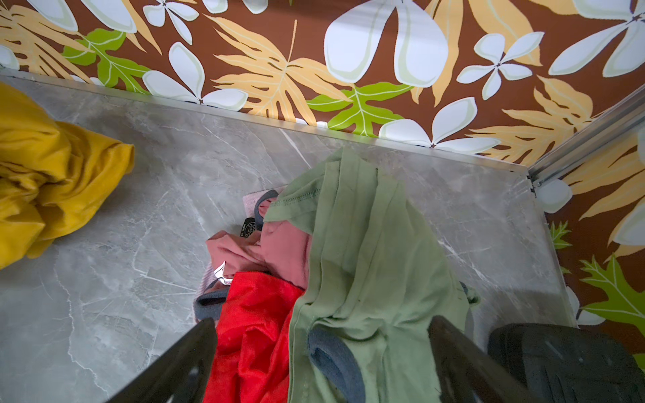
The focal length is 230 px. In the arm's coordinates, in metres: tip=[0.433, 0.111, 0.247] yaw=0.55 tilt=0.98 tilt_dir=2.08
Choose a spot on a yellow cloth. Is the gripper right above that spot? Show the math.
Yellow cloth: at (63, 165)
Where the gripper would land: (311, 333)
Offset right in the image ≈ -0.282 m
Offset up in the image ≈ 0.156 m
Image right, in the arm's axes = (cos(yaw), sin(yaw)) = (cos(0.55), sin(0.55)) = (0.853, 0.523)
Image up, in the arm's axes = (-sin(yaw), cos(yaw)) = (-0.523, 0.853)
Move = offset right × image right + offset up × image up = -0.282 × (0.853, 0.523) + 0.156 × (-0.523, 0.853) = (-0.322, -0.014) m
Target = tip + move = (0.433, 0.111) + (-0.322, -0.014) = (0.111, 0.097) m
Distance to move = √((-0.322)² + (-0.014)²) = 0.322 m
Lined up (within 0.02 m)? 0.322 ≥ 0.02, so no
